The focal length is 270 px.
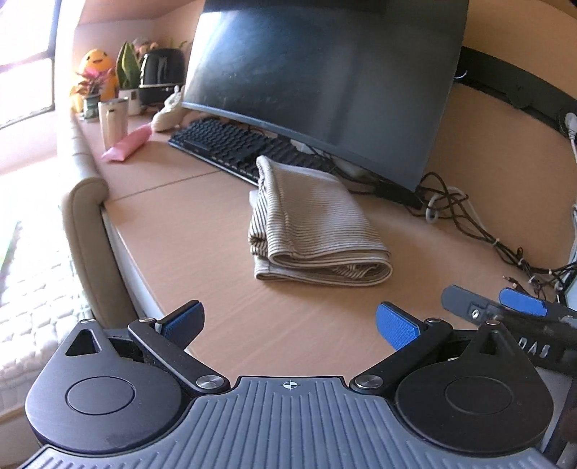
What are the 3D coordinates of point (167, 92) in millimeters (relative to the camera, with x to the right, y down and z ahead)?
(-501, -584, 893)

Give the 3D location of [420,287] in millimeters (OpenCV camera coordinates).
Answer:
(179, 70, 341)

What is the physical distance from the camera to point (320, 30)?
15.55 inches

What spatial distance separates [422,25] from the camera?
0.281 m

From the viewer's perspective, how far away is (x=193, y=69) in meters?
0.661

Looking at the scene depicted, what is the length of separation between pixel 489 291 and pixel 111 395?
48.3cm

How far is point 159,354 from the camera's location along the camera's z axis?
0.236 feet

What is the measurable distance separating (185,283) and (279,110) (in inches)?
15.77

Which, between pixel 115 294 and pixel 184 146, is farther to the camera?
pixel 184 146

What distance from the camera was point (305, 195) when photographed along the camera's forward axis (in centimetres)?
35.8

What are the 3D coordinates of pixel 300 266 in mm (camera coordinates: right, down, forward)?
(10, 33, 300)

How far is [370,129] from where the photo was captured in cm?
40.4

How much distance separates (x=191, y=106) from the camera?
0.702 m

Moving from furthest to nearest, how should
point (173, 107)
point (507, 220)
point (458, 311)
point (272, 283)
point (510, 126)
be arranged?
point (173, 107)
point (507, 220)
point (510, 126)
point (272, 283)
point (458, 311)

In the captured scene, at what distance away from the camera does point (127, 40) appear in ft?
3.449

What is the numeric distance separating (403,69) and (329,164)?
0.242 meters

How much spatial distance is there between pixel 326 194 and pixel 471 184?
345 mm

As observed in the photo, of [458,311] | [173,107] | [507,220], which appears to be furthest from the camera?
[173,107]

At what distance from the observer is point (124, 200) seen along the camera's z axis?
41.0 centimetres

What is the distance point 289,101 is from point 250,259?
0.340 metres

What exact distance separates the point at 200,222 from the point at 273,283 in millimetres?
159

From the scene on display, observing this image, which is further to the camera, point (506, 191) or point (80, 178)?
point (506, 191)

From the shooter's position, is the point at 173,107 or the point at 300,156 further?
the point at 173,107
